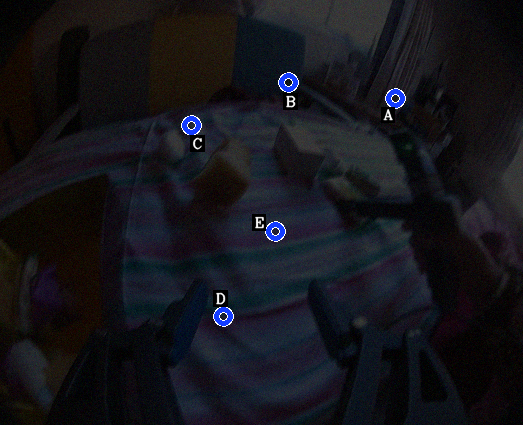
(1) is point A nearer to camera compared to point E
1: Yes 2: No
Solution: 2
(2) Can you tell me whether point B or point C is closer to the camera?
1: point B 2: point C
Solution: 2
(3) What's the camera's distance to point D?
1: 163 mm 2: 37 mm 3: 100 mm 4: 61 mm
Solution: 1
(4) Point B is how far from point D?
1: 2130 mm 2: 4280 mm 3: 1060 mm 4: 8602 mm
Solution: 3
